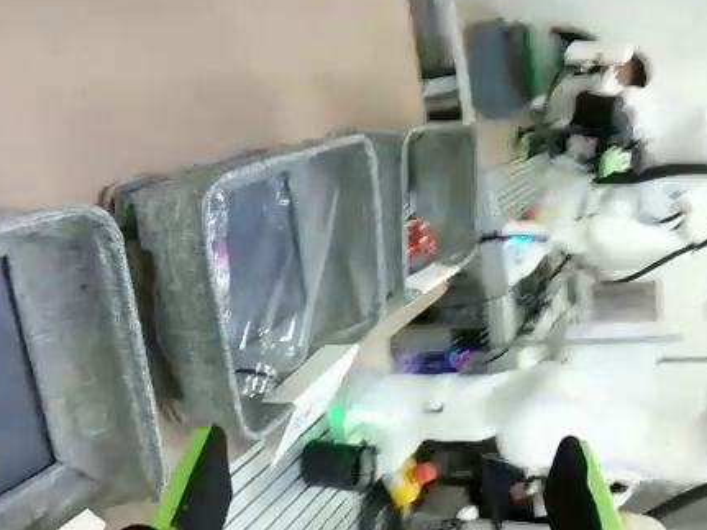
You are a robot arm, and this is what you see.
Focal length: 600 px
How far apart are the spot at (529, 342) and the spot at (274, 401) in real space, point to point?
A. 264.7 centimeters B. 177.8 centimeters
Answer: B.
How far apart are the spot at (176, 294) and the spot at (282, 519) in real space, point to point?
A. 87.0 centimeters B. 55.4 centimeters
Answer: B.
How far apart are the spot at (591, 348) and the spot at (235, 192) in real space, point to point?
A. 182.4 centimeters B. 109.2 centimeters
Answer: A.
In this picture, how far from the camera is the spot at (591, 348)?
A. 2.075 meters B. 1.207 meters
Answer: A.
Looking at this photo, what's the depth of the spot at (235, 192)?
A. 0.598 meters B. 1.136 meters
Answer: A.
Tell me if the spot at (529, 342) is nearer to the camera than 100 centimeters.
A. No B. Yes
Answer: A.
